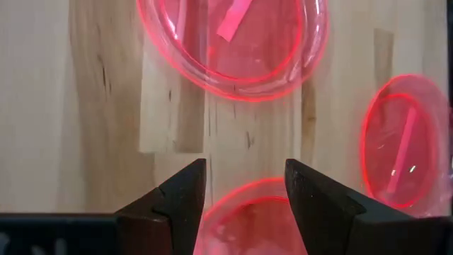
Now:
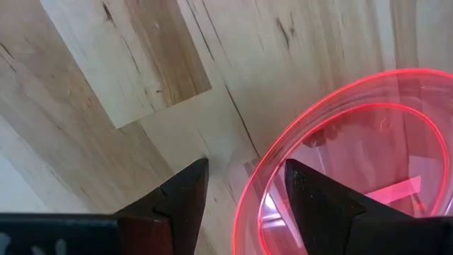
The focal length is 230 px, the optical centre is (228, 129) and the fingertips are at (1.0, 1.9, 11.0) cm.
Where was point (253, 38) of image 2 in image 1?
[233, 136]
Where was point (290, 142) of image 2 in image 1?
[234, 202]
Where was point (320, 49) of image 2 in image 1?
[264, 155]
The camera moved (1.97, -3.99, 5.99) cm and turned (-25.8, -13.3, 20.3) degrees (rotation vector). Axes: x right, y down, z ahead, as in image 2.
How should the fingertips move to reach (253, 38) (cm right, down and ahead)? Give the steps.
In image 1: (233, 136)
Lens distortion: small
Without the rotation = (233, 136) rotated by (25.8, 13.3, -20.3) degrees = (273, 13)
Shift in y = 13 - 38 = -25 px
Pixels from centre = 13 - 129 = -116 px
Depth = (focal length · move down - pixels from centre · move ahead) / shift = (230 · (-3.99) - (-116) · 5.99) / (-25) = (-917.7 - (-694.84)) / (-25) = -222.86 / (-25) = 8.9 cm
Right of the camera = (x - centre x) · depth / focal length = (253 - 228) · 8.9 / 230 = 1.0 cm
Down from the camera = (y - centre y) · depth / focal length = (38 - 129) · 8.9 / 230 = -3.5 cm
Offset = (right, down, depth) - fingertips = (1.0, -3.5, 8.9) - (1.0, 1.9, 11.0) = (0.0, -5.4, -2.1) cm
If I closed now, would that point be between the fingertips? no
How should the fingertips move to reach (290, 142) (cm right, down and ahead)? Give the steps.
In image 1: (234, 202)
Lens distortion: small
Without the rotation = (234, 202) rotated by (25.8, 13.3, -20.3) degrees = (294, 82)
Shift in y = 82 - 142 = -60 px
Pixels from centre = 82 - 129 = -47 px
Depth = (focal length · move down - pixels from centre · move ahead) / shift = (230 · (-3.99) - (-47) · 5.99) / (-60) = (-917.7 - (-281.53)) / (-60) = -636.17 / (-60) = 10.6 cm
Right of the camera = (x - centre x) · depth / focal length = (290 - 228) · 10.6 / 230 = 2.9 cm
Down from the camera = (y - centre y) · depth / focal length = (142 - 129) · 10.6 / 230 = 0.6 cm
Offset = (right, down, depth) - fingertips = (2.9, 0.6, 10.6) - (1.0, 1.9, 11.0) = (1.9, -1.3, -0.4) cm
If I closed now, would that point be between the fingertips? maybe
